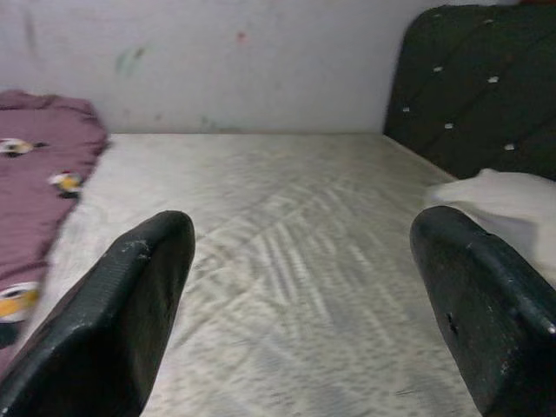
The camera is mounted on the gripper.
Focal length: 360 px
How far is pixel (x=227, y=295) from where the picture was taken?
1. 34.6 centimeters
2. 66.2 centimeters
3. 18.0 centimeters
2
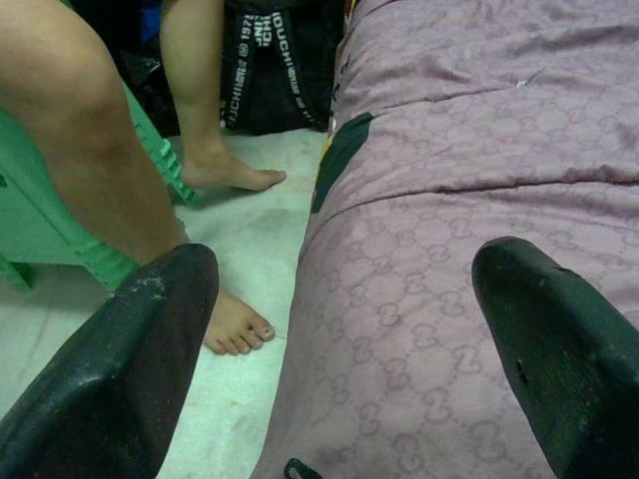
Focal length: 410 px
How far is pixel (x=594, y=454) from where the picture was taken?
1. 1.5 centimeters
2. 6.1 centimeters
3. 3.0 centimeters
2
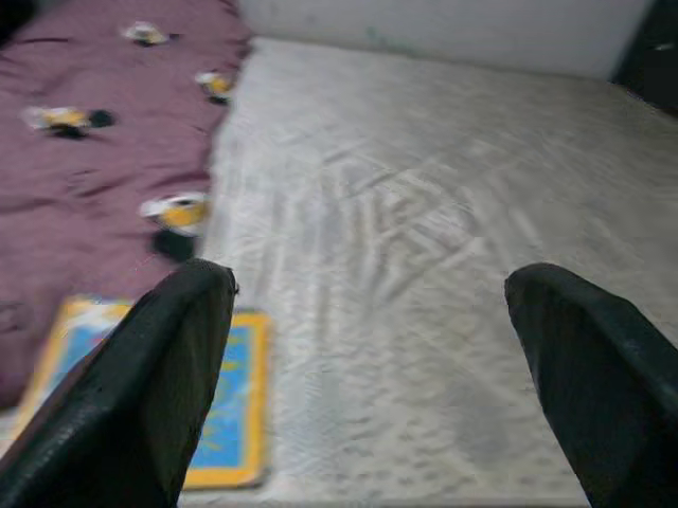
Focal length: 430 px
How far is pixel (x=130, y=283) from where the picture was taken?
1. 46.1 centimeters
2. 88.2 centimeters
1
